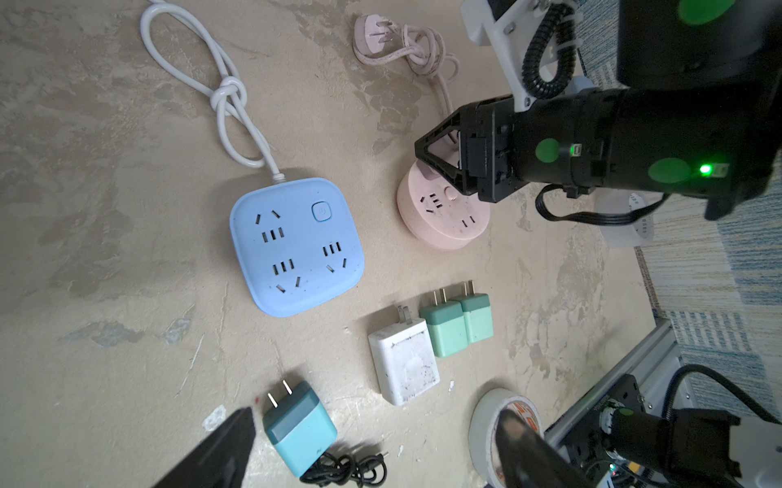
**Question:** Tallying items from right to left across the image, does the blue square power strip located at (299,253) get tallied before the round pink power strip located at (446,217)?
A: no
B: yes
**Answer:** A

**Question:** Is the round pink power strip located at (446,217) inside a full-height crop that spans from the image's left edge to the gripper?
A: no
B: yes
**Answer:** A

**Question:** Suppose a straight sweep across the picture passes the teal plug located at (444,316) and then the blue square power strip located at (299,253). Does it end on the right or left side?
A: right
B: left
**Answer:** B

